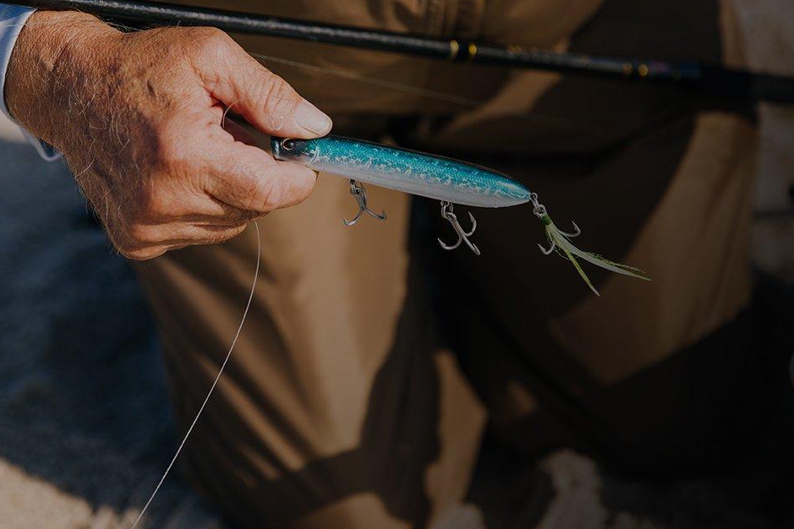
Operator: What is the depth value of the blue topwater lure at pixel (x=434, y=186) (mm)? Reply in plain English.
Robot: It's roughly 561 millimeters from the lens.
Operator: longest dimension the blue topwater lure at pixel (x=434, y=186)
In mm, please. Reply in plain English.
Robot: Around 185 millimeters, longest side.
